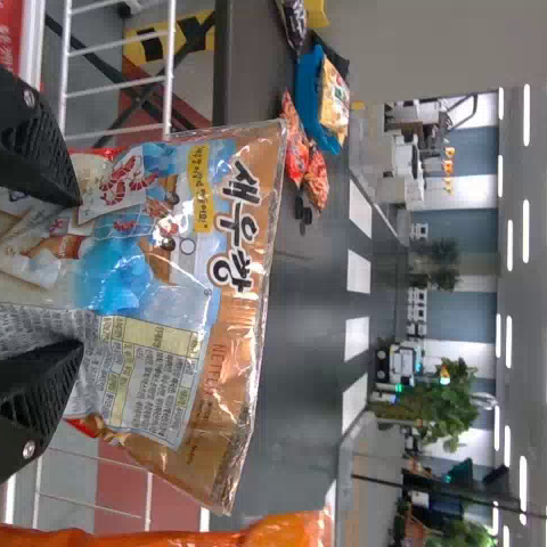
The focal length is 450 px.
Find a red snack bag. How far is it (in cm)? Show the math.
Location: (298, 148)
Opposite edges: (293, 103), (299, 187)
Size in the image = √((299 − 293)² + (187 − 103)²) = 84 px
True size ≈ 23.0 cm
Distance from the camera = focal length × true size / size in the image = 450 × 23.0 / 84 = 123.2 cm
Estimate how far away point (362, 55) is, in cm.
161.7
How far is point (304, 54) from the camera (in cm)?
133.9
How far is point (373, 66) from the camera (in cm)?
169.0
